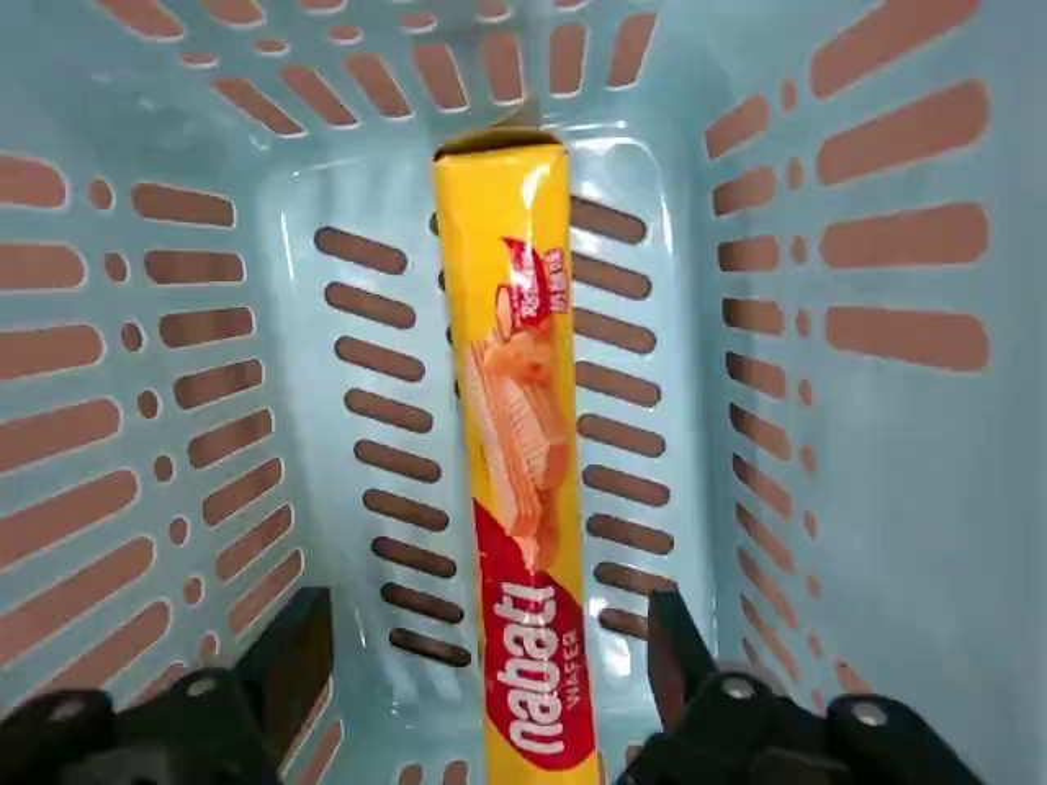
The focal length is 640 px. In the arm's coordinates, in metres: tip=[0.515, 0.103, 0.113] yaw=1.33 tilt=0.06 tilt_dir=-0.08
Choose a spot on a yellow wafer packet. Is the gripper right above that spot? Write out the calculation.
Yellow wafer packet: pixel (516, 493)
Where the gripper would land: (495, 582)
Gap right in the picture ≈ 0.006 m
Gap up in the picture ≈ 0.025 m
Picture right, in the arm's axes = (cos(yaw), sin(yaw)) = (cos(1.33), sin(1.33)) = (0.238, 0.971)
Picture up, in the arm's axes = (-sin(yaw), cos(yaw)) = (-0.971, 0.238)
Move = gap right × picture right + gap up × picture up = 0.006 × (0.238, 0.971) + 0.025 × (-0.971, 0.238) = (-0.023, 0.012) m
Target = tip + move = (0.515, 0.103) + (-0.023, 0.012) = (0.492, 0.115) m
Length of the move = √((-0.023)² + 0.012²) = 0.026 m
Lined up (within 0.02 m)? 0.026 ≥ 0.02, so no
